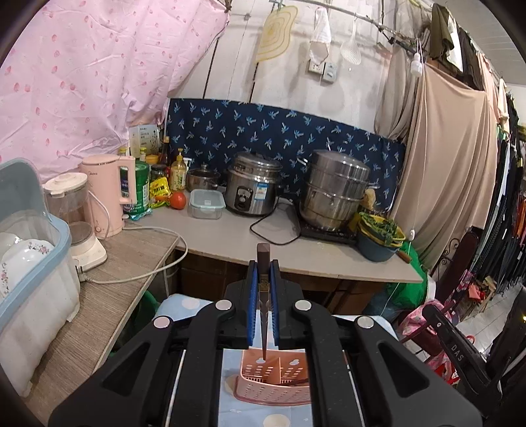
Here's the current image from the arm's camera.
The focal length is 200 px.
check: width of the plastic bin near <207, 203> < 70 millimetres? Yes or no?
No

Which has the larger depth value, the pink perforated utensil holder near <260, 383> or the steel pot near <203, 178>?
The steel pot

Along the viewing direction, how far away is the pink kettle near <101, 168>?
425 millimetres

dist the pink perforated utensil holder near <260, 383> to the steel pot near <203, 178>?
938 millimetres

